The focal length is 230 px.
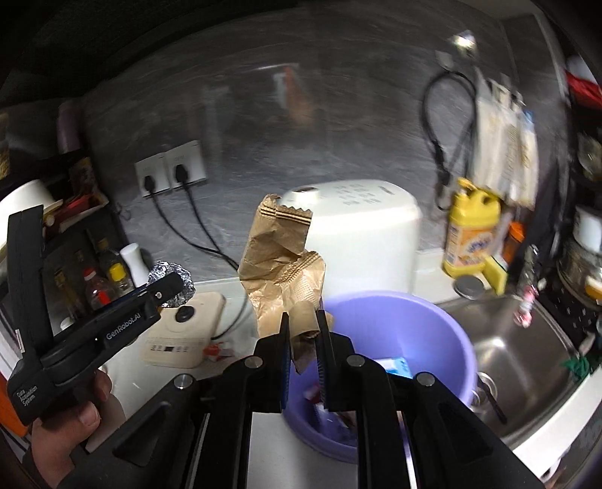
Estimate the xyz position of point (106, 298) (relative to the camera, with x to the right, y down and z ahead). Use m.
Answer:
(-0.450, 0.094, 0.389)

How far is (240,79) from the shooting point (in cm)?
33.9

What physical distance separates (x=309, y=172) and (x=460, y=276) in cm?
43.6

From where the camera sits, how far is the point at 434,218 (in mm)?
491

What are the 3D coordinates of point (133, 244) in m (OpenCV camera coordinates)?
(-0.408, -0.032, 0.454)

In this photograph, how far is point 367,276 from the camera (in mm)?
280

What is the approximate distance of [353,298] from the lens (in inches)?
10.45

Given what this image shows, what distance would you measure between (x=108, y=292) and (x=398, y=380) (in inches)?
23.17

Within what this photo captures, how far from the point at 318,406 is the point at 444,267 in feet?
1.56

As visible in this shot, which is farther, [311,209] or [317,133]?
[317,133]

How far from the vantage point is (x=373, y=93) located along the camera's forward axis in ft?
1.17

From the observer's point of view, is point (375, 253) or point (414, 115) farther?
point (414, 115)

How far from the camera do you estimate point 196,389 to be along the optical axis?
0.201 feet

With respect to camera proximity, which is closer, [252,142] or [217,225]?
[252,142]

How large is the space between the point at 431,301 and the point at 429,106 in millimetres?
430

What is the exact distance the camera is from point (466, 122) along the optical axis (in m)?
0.36

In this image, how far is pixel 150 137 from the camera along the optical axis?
0.38 m
